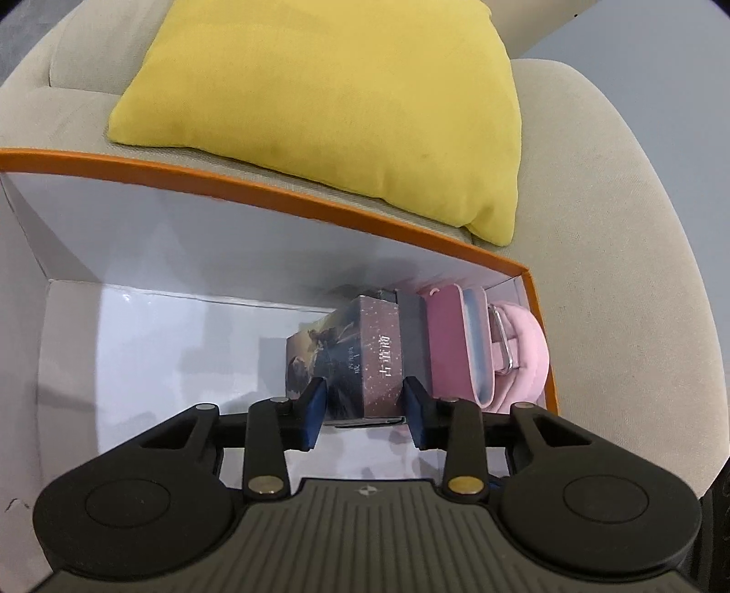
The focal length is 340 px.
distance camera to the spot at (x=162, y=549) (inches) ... 1.5
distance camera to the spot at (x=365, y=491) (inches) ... 2.4
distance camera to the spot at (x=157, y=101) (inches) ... 7.3
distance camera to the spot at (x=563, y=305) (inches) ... 14.2
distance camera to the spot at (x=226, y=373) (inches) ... 7.5
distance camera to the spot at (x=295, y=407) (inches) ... 4.3
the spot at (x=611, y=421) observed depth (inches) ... 11.8
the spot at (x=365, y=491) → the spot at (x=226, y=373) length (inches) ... 6.0
